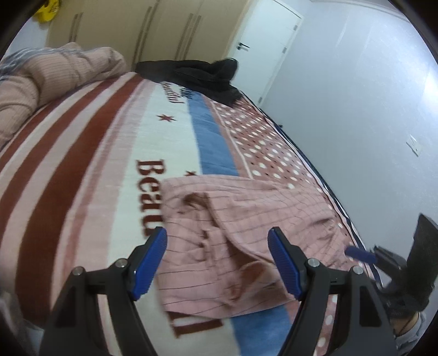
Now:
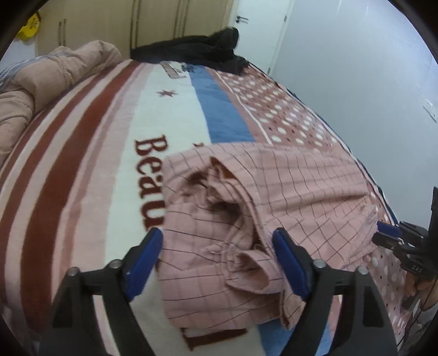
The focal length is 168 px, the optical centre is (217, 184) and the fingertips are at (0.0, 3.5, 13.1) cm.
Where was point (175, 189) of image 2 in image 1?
[174, 206]
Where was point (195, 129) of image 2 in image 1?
[189, 157]
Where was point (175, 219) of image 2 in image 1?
[172, 230]
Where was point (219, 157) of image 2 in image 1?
[209, 185]
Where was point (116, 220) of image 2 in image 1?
[120, 226]
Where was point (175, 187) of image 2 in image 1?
[174, 205]
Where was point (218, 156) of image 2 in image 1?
[208, 184]
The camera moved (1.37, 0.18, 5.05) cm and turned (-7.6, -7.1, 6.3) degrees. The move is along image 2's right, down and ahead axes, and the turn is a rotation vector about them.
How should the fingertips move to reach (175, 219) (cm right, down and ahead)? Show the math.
Same point in image 1: (172, 230)
Lens distortion: small
Without the rotation = (172, 230) rotated by (7.6, 7.1, -6.3) degrees = (198, 209)
Shift in x = 198 - 175 = 23 px
Pixels from centre = 198 - 217 = -19 px
Depth = (focal length * move right - pixels from centre * move ahead) / shift = (168 * 1.37 - (-19) * 5.05) / 23 = (230.16 - (-95.95)) / 23 = 326.11 / 23 = 14.2 cm
Right of the camera ~ -3.7 cm
Down from the camera ~ 3.1 cm
Offset = (right, down, depth) - fingertips = (-3.7, 3.1, 14.2) - (0.0, 3.5, 13.1) = (-3.7, -0.4, 1.1) cm
Between the fingers? maybe
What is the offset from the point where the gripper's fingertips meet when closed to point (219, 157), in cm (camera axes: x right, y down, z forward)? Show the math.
Same point in image 1: (209, 185)
Lens distortion: small
Without the rotation = (209, 185) rotated by (7.6, 7.1, -6.3) degrees = (229, 162)
Shift in x = 229 - 219 = 10 px
Pixels from centre = 229 - 217 = 12 px
Depth = (focal length * move right - pixels from centre * move ahead) / shift = (168 * 1.37 - 12 * 5.05) / 10 = (230.16 - 60.6) / 10 = 169.56 / 10 = 17.0 cm
Right of the camera = (x - centre x) * depth / focal length = (219 - 217) * 17.0 / 168 = 0.2 cm
Down from the camera = (y - centre y) * depth / focal length = (157 - 184) * 17.0 / 168 = -2.7 cm
Offset = (right, down, depth) - fingertips = (0.2, -2.7, 17.0) - (0.0, 3.5, 13.1) = (0.2, -6.2, 3.9) cm
Between the fingers? no
